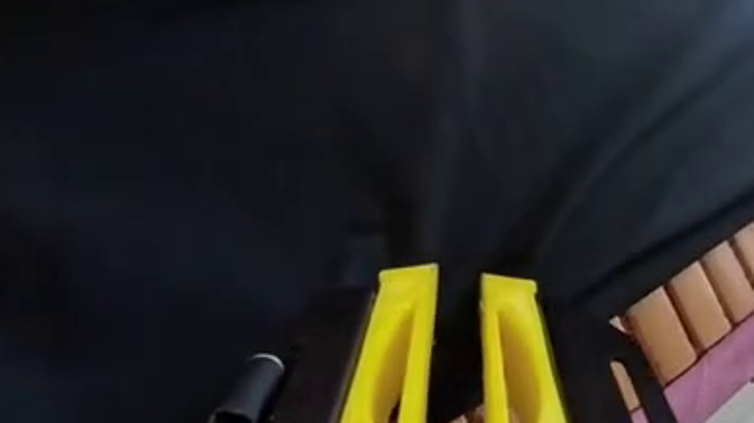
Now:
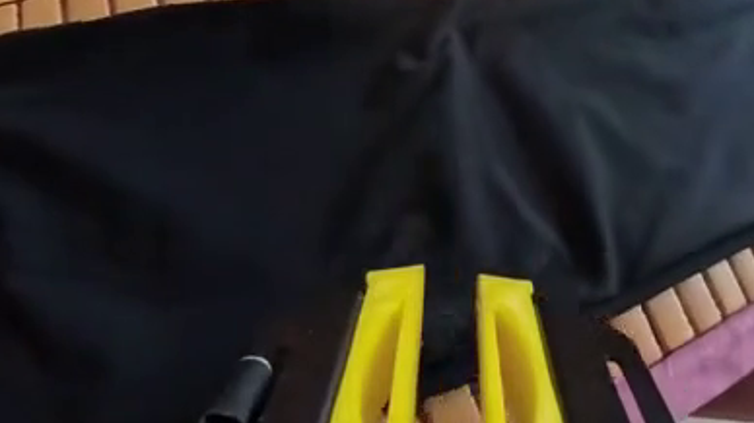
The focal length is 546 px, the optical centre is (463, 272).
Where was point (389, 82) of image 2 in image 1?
[337, 40]
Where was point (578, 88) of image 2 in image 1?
[571, 31]
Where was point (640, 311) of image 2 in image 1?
[666, 300]
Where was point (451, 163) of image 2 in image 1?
[423, 137]
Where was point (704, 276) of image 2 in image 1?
[734, 249]
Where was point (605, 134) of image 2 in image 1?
[608, 86]
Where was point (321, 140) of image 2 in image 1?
[254, 123]
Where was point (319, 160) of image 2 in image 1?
[253, 149]
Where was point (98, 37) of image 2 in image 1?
out of view
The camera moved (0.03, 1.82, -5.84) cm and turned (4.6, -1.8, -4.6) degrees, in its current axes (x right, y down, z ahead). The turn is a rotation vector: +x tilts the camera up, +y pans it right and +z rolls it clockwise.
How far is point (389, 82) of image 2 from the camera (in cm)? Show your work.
In image 1: (337, 40)
Lens distortion: too large to triangulate
Depth by eye: about 28.4 cm
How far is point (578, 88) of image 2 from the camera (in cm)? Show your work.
In image 1: (571, 31)
Lens distortion: too large to triangulate
Depth by eye: about 32.5 cm
